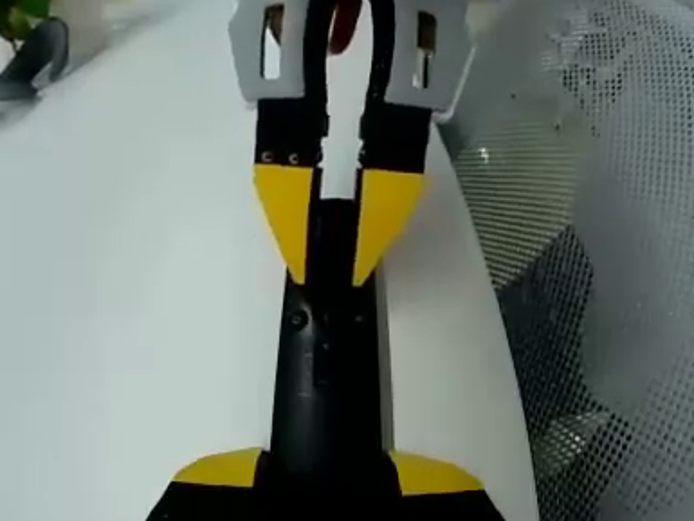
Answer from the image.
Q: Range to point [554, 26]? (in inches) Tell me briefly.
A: Point [554, 26] is at a depth of 7.2 inches.
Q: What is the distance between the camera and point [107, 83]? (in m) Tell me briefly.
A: The depth of point [107, 83] is 0.324 metres.
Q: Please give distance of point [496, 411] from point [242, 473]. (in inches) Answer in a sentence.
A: In the real scene, point [496, 411] and point [242, 473] are separated by 3.9 inches, point to point.
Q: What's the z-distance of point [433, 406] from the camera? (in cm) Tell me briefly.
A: Looking through the camera, point [433, 406] is about 13.6 centimetres away.
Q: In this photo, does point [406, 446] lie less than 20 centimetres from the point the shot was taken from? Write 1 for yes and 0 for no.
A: 1
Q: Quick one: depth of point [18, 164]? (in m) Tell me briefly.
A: The depth of point [18, 164] is 0.237 metres.
